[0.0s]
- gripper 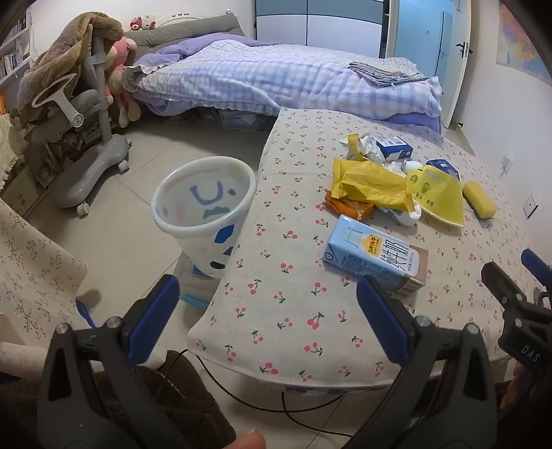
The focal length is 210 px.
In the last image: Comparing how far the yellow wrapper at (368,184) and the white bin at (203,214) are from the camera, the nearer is the yellow wrapper.
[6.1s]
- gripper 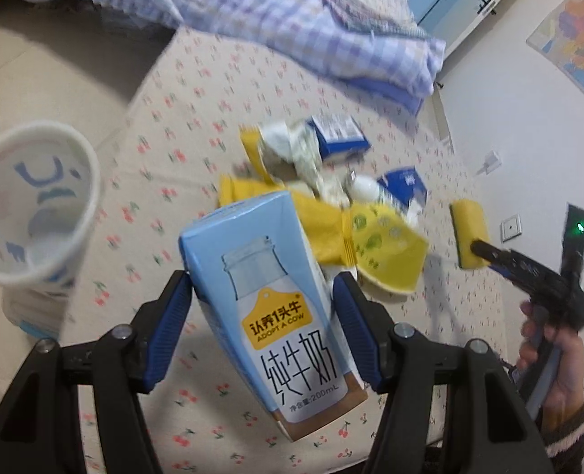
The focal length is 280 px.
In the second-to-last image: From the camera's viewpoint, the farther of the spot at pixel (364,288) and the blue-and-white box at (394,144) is the blue-and-white box at (394,144).
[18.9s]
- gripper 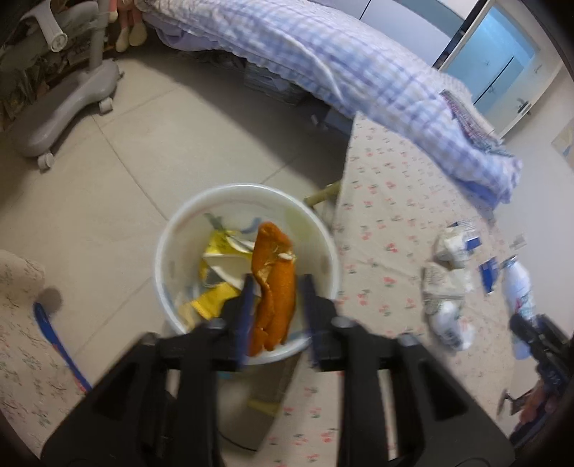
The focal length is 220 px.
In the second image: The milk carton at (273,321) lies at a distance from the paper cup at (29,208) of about 413 millimetres.
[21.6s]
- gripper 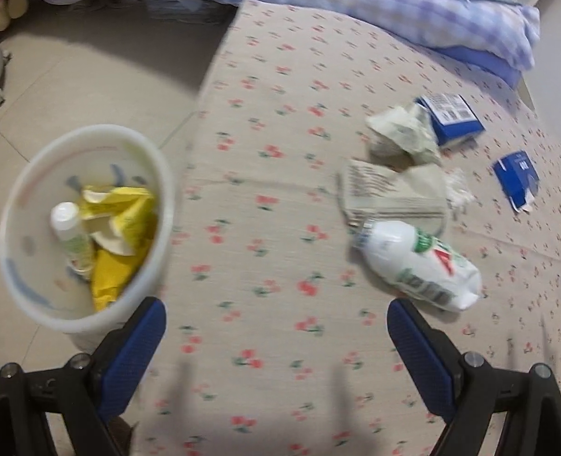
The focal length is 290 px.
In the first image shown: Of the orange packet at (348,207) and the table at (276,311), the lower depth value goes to the table.
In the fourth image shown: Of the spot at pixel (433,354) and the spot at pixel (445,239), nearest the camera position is the spot at pixel (433,354).
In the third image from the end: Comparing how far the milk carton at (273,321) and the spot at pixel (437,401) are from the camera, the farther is the spot at pixel (437,401).
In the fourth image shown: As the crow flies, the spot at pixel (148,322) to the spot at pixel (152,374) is 104 millimetres.
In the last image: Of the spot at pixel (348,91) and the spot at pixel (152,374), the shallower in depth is the spot at pixel (152,374).
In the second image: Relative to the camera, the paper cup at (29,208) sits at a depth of 269 millimetres.
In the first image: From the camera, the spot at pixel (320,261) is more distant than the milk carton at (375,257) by 38 millimetres.
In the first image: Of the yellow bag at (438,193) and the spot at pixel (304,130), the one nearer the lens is the yellow bag at (438,193).
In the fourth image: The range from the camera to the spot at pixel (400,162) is 249 millimetres.
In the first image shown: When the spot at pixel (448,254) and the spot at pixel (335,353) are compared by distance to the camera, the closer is the spot at pixel (335,353).
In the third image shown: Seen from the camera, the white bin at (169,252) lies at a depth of 201 millimetres.
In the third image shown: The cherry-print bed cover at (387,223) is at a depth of 269 millimetres.
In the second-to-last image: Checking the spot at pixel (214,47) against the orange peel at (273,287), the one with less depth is the orange peel at (273,287).
